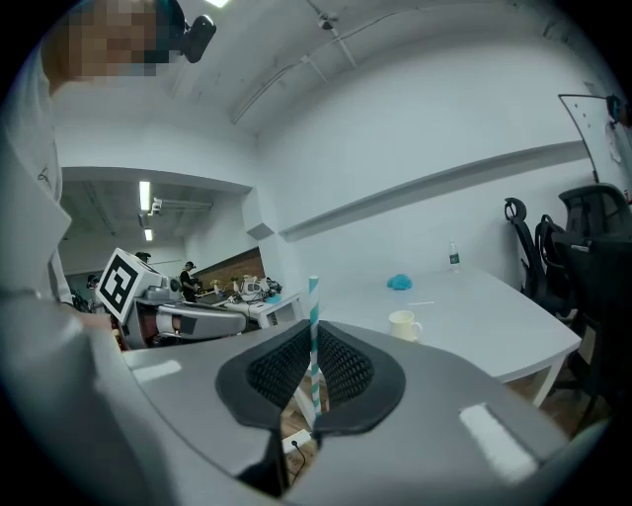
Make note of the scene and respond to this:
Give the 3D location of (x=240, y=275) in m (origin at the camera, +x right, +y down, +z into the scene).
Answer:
(-1.424, 0.480, 2.605)

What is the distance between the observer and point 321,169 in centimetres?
138.3

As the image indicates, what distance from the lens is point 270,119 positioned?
1616 mm

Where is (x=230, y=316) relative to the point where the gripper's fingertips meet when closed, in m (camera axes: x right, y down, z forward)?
(-0.087, 0.020, 0.036)

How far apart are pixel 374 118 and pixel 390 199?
31.06 inches

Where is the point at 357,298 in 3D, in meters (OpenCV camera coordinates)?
(0.278, 0.329, 0.949)

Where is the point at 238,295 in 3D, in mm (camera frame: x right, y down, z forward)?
(-796, 463, 1390)

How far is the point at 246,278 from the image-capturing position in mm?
1505

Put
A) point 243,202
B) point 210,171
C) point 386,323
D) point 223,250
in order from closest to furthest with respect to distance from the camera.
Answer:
point 386,323 < point 210,171 < point 243,202 < point 223,250

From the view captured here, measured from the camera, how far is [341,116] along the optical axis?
1205 millimetres

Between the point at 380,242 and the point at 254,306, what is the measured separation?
127.8 cm

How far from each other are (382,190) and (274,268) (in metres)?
1.466

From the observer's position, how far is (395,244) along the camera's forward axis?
1232 millimetres

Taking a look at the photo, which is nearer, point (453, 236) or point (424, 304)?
point (424, 304)

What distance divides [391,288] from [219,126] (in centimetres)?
255.3

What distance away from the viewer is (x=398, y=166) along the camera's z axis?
3.372ft

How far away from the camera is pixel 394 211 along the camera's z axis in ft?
3.962

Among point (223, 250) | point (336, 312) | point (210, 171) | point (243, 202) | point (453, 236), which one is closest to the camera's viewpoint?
point (336, 312)

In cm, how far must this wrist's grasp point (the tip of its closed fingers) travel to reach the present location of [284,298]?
137.9

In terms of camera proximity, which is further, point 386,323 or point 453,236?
point 453,236

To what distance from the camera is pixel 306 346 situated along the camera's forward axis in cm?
9.4

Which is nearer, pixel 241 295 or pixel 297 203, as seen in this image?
pixel 241 295

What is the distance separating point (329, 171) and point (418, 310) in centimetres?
133.4

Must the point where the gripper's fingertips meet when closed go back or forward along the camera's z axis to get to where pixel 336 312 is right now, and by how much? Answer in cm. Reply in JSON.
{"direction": "forward", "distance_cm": 70.7}

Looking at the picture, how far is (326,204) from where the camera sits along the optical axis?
1.391 meters

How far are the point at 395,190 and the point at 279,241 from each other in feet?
4.440

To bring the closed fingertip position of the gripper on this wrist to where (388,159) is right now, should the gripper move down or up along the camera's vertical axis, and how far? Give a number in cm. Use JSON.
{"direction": "up", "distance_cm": 80.2}
